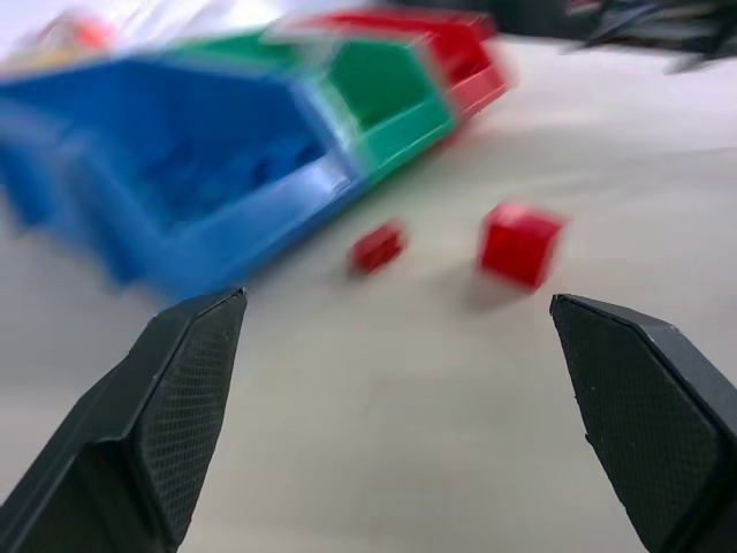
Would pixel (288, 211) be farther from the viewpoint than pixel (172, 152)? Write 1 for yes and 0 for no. 0
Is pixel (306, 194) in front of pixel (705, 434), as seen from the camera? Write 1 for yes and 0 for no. 0
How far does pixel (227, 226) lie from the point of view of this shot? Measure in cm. Approx. 19.3 cm
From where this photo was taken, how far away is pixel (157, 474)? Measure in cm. Approx. 6.0 cm
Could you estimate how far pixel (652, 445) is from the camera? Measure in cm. Approx. 6.7 cm
